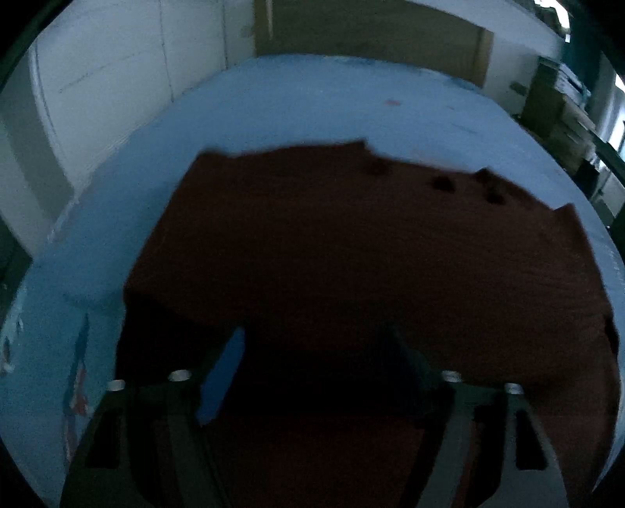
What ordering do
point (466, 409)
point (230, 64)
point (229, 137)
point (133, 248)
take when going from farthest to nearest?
1. point (230, 64)
2. point (229, 137)
3. point (133, 248)
4. point (466, 409)

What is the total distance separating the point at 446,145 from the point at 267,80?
0.644m

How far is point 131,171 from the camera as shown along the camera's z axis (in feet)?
1.087

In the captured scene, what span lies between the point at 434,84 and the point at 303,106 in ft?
2.784

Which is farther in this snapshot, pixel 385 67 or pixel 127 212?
pixel 385 67

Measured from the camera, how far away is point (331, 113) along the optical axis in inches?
17.04

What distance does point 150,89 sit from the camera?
2.293 ft

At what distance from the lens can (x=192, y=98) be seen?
594 mm

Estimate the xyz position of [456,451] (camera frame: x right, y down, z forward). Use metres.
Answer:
(0.035, 0.045, 0.038)

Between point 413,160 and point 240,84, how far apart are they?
0.686m

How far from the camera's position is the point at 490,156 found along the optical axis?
1.234 feet

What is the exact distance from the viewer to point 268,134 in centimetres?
36.8

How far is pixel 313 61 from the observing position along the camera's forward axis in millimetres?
952

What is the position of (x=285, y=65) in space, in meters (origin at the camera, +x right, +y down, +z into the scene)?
(-0.135, -0.952, 0.871)

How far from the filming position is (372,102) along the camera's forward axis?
1.627 feet

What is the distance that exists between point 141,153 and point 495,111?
1.321 meters

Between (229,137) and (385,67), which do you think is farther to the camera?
(385,67)

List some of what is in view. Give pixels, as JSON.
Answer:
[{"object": "cardigan", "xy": [332, 242]}]
